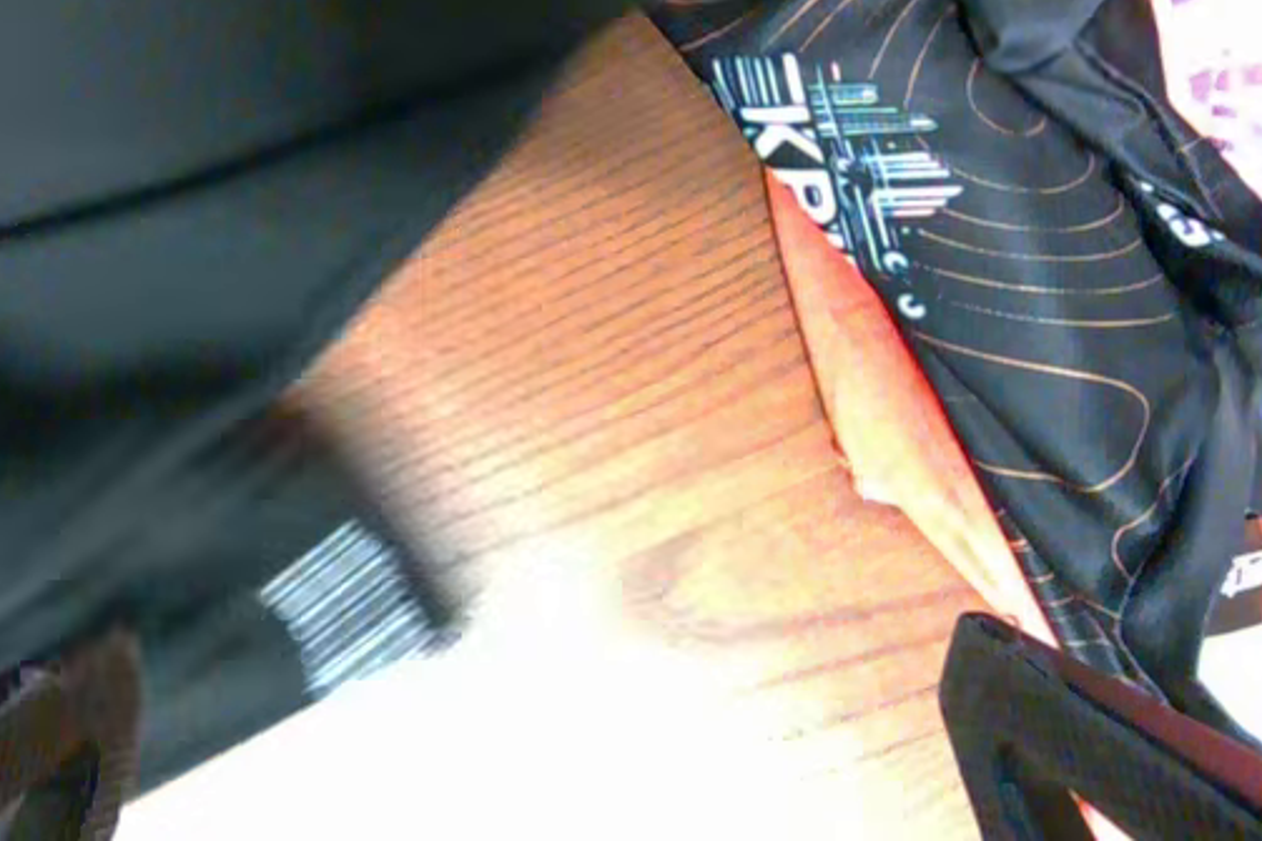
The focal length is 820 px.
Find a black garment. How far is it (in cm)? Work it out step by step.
Pixel: (929, 71)
Endpoints: (932, 377), (1237, 179)
Span in pixels = √((1237 − 932)² + (377 − 179)²) = 364 px
True span ≈ 9.6 cm
Depth = focal length × true span / span in pixels = 820 × 9.6 / 364 = 21.6 cm
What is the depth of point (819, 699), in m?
0.26
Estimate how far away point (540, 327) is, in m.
0.24
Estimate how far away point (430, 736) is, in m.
0.25
